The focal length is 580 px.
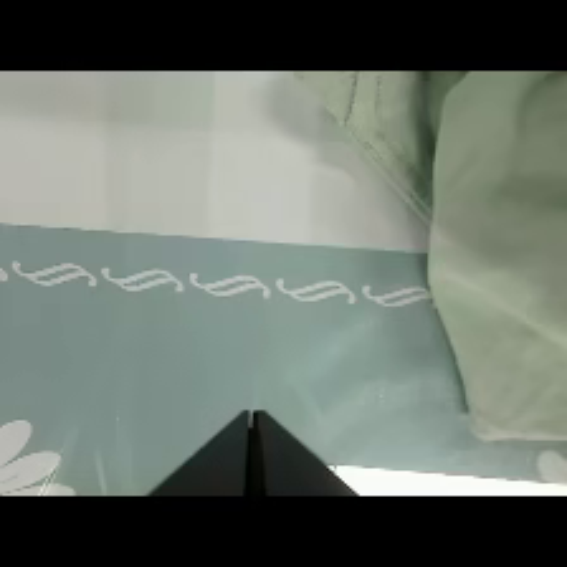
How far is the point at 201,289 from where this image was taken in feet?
0.802

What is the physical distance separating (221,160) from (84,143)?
53mm

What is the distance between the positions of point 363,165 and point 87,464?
0.182 meters

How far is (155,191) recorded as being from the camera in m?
0.230

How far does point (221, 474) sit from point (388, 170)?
14.3cm

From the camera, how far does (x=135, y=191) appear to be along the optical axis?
23.0 cm

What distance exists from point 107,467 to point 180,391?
0.175 ft

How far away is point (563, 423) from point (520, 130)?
0.134 m

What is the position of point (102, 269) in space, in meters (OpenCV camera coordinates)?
(-0.060, -0.019, 0.241)

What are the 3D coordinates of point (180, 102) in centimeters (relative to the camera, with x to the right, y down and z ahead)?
(-2.5, -8.0, 21.8)

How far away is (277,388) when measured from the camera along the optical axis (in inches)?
10.27

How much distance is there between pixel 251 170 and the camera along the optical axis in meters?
0.228

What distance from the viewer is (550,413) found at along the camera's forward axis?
26.5cm

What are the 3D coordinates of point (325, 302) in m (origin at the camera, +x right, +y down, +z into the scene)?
(0.034, -0.005, 0.247)

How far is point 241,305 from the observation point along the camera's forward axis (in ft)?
0.811

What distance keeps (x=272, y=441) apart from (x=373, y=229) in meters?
0.110

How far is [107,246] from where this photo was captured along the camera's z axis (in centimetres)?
23.8

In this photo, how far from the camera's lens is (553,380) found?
25.9 cm
